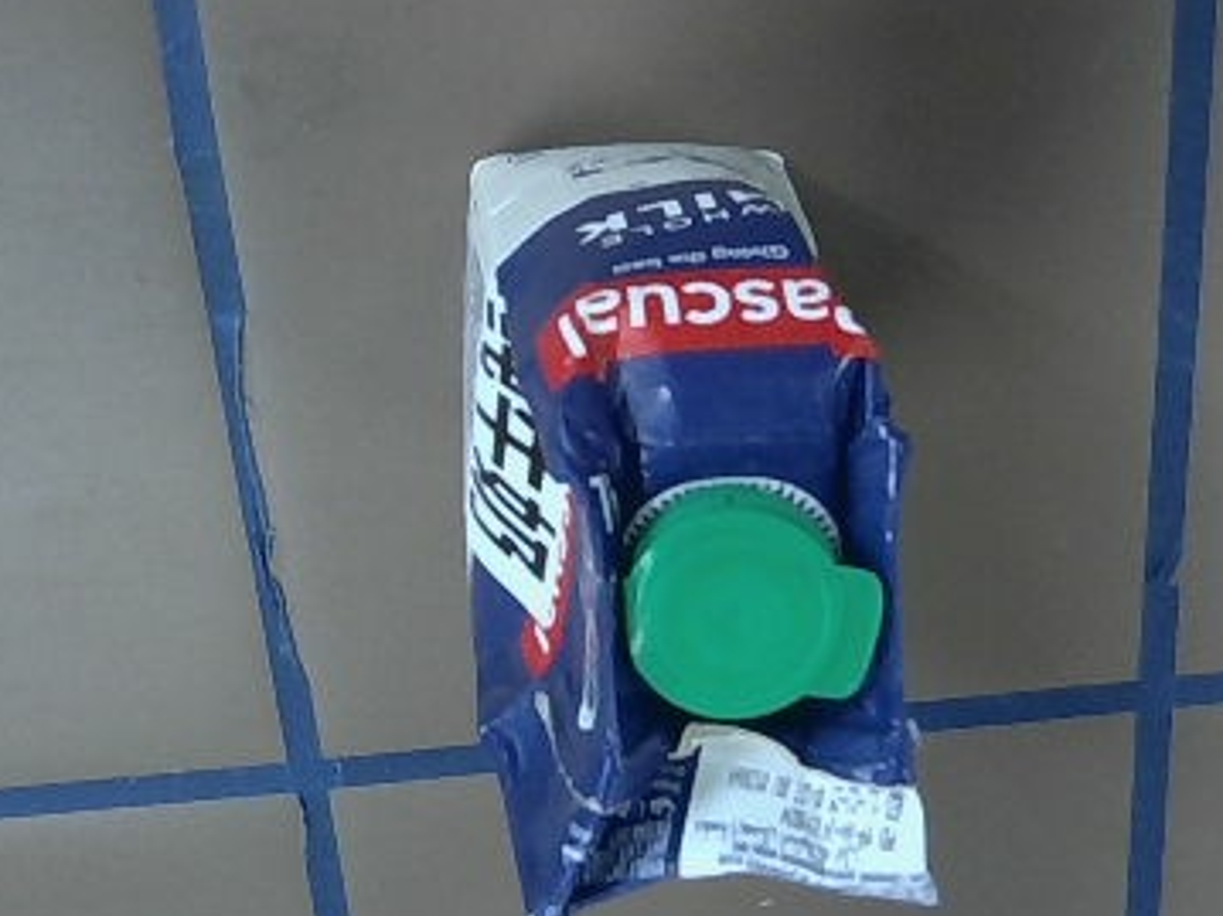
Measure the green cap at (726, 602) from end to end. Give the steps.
Real span: about 3.5 cm
Edges: (625, 602), (884, 602)
Span in pixels = 884 - 625 = 259 px
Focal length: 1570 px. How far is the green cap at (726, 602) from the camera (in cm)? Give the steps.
Distance = focal length * real span / span in pixels = 1570 * 3.5 / 259 = 21.2 cm
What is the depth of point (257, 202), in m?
0.39
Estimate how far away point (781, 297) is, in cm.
22.8
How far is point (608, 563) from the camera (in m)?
0.22
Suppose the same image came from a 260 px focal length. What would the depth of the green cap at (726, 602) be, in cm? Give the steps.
Distance = focal length * real span / span in pixels = 260 * 3.5 / 259 = 3.5 cm
